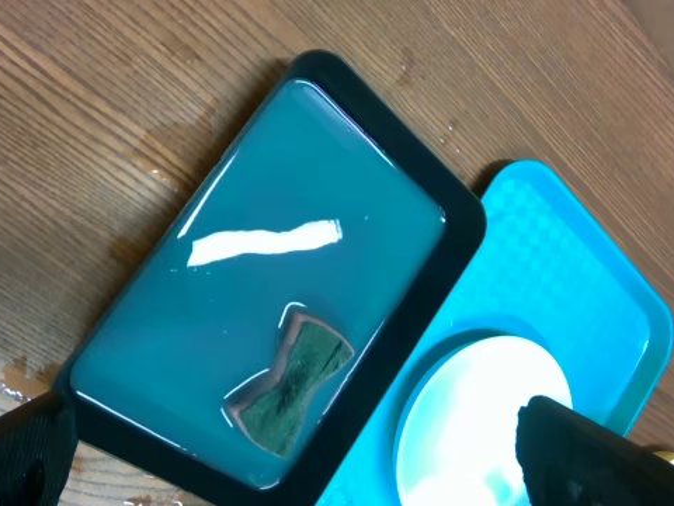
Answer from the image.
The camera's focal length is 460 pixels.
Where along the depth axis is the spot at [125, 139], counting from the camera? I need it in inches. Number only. 10.5
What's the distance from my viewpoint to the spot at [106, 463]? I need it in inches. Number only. 11.0
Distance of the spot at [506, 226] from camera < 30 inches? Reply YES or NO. YES
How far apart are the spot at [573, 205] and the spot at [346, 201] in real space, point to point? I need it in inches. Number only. 8.6
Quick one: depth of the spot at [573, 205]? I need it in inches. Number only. 16.5
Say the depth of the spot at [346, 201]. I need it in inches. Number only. 13.1
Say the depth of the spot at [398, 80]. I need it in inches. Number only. 13.7
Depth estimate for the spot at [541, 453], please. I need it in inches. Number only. 3.6
